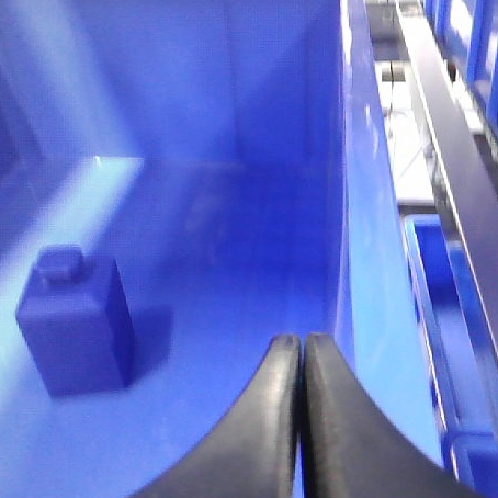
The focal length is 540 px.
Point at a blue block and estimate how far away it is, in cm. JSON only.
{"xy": [74, 318], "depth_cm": 28.5}
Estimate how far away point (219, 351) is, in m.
0.35
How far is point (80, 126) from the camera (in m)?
0.53
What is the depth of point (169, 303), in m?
0.39
